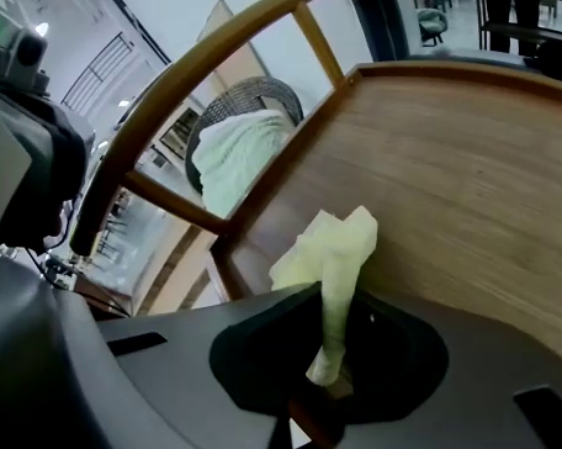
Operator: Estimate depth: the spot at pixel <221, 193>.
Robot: The spot at pixel <221, 193> appears at a camera distance of 61.9 cm.
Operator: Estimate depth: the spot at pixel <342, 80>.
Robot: The spot at pixel <342, 80> appears at a camera distance of 17.8 cm.
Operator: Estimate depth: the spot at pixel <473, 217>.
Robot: The spot at pixel <473, 217> appears at a camera distance of 7.0 cm.
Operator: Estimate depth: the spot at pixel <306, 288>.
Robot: The spot at pixel <306, 288> appears at a camera distance of 10.7 cm.
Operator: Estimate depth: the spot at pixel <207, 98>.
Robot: The spot at pixel <207, 98> appears at a camera distance of 129.1 cm.
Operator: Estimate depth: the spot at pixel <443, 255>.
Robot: The spot at pixel <443, 255> appears at a camera distance of 7.8 cm.
